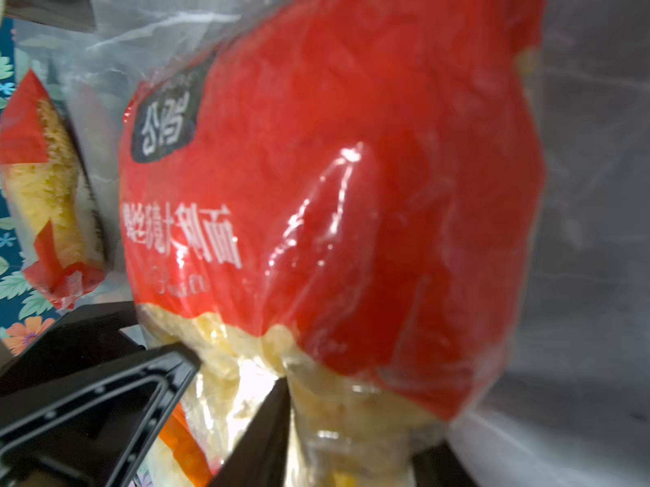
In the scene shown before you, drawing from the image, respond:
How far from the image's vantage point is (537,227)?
2.66 inches

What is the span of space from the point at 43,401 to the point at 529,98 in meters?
0.17

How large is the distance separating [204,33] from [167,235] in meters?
0.10

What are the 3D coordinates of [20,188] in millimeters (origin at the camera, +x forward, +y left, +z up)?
(295, 311, 54)

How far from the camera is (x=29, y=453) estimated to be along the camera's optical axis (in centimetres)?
10.2

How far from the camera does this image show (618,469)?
7.0 centimetres

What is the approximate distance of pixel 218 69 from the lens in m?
0.07

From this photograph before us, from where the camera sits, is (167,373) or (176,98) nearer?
(176,98)

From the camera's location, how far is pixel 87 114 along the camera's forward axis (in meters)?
0.27

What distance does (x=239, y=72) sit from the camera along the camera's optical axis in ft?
0.21

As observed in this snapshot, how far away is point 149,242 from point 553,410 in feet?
0.47

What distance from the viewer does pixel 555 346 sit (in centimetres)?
7.2

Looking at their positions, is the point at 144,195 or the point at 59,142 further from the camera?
the point at 59,142

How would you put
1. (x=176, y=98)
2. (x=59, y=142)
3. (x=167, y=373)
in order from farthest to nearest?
1. (x=59, y=142)
2. (x=167, y=373)
3. (x=176, y=98)

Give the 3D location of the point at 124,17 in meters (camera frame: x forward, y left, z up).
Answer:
(0.176, 0.127, 0.135)

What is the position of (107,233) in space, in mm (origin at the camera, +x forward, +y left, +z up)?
(319, 243, 11)

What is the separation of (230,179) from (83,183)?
13.52 inches

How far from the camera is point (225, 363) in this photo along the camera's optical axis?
0.11m

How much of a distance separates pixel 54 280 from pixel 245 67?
326 mm

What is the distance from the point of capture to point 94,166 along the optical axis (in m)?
0.29

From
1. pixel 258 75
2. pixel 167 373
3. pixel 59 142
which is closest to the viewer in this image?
pixel 258 75

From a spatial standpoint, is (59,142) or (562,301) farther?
(59,142)

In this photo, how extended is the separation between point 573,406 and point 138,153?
0.16 meters
